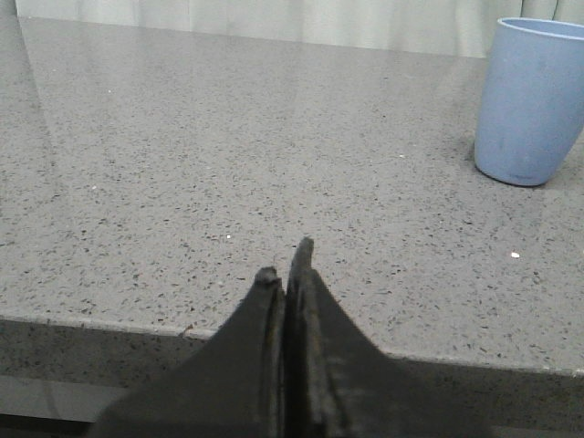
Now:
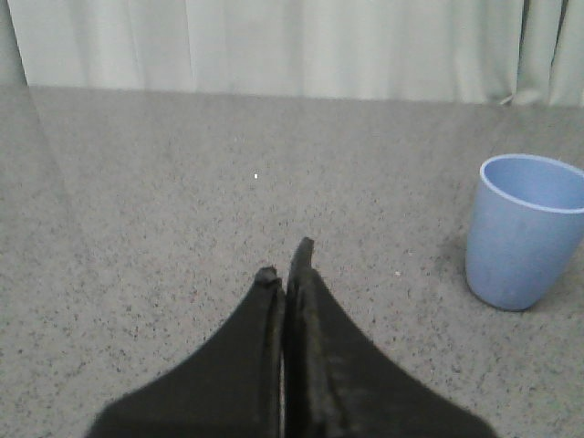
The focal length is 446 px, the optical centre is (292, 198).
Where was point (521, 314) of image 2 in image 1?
[533, 189]
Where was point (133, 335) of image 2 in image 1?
[112, 179]
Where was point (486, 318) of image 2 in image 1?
[497, 189]
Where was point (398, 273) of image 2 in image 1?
[402, 156]
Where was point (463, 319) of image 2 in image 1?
[472, 189]
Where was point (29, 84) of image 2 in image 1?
[19, 15]
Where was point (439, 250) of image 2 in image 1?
[444, 144]
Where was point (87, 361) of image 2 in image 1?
[57, 194]
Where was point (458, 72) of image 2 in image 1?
[460, 24]
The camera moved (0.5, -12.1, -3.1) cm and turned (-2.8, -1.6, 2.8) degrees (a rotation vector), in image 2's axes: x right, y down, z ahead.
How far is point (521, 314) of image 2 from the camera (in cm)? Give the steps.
In image 1: (533, 189)
Lens distortion: small
With the camera's turn undone = (533, 189) rotated by (2.8, 1.6, -2.8) degrees = (549, 155)
Disparity in y = 155 - 314 = -159 px
Pixels from centre = 155 - 198 = -43 px
Depth = (focal length * move down - pixels from centre * move ahead) / disparity = (446 * (-12.1) - (-43) * (-3.1)) / (-159) = (-5396.6 - 133.3) / (-159) = -5529.9 / (-159) = 34.8 cm
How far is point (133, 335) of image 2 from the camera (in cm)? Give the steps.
In image 1: (112, 179)
Lens distortion: small
With the camera's turn undone = (112, 179) rotated by (2.8, 1.6, -2.8) degrees = (125, 166)
Disparity in y = 166 - 335 = -169 px
Pixels from centre = 166 - 198 = -32 px
Depth = (focal length * move down - pixels from centre * move ahead) / disparity = (446 * (-12.1) - (-32) * (-3.1)) / (-169) = (-5396.6 - 99.2) / (-169) = -5495.8 / (-169) = 32.5 cm
